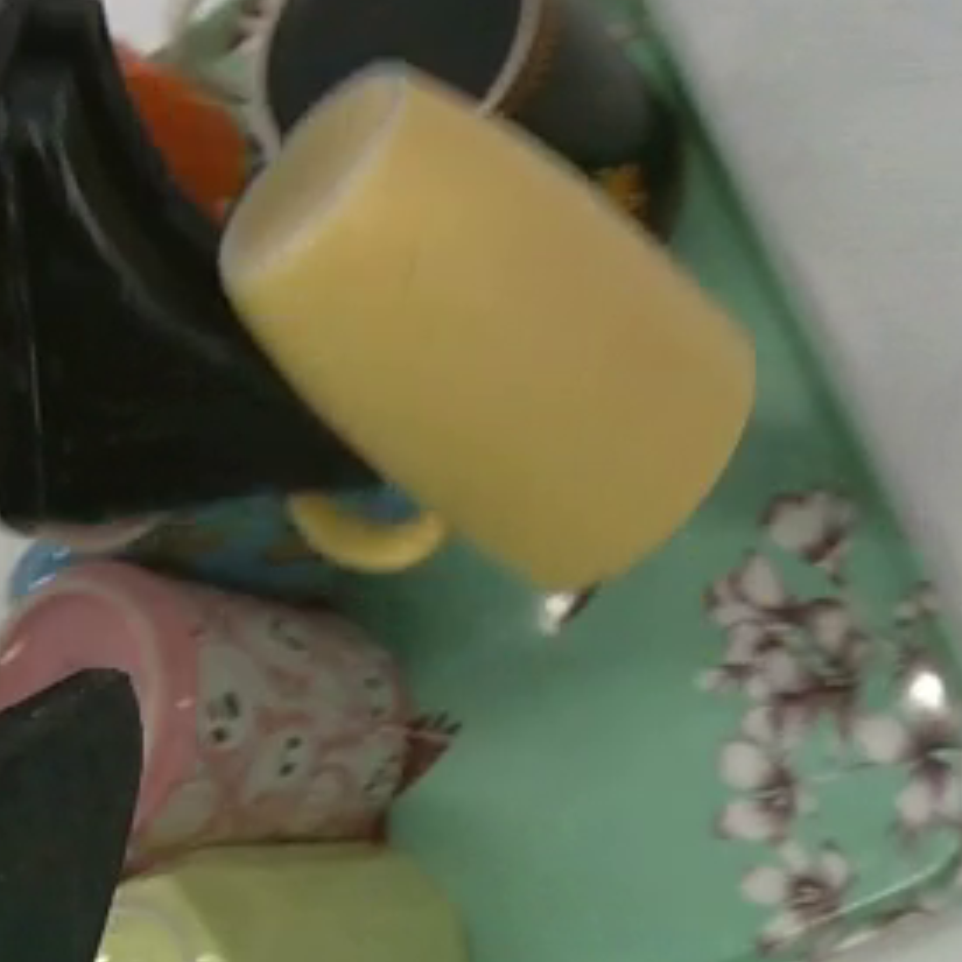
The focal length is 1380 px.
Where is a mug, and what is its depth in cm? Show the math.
Position in the image: (474, 320)
Edges: (284, 151), (692, 513)
Apparent size = sqrt((692 - 284)^2 + (513 - 151)^2) = 545 px
Actual size ≈ 11.8 cm
Distance = focal length * actual size / apparent size = 1380 * 11.8 / 545 = 29.9 cm
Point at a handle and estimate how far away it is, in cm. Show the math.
Position in the image: (358, 540)
Edges: (294, 525), (439, 549)
Apparent size = sqrt((439 - 294)^2 + (549 - 525)^2) = 147 px
Actual size ≈ 3.6 cm
Distance = focal length * actual size / apparent size = 1380 * 3.6 / 147 = 33.8 cm
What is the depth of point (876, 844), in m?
0.401
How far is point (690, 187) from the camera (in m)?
0.474
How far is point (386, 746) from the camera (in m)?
0.468
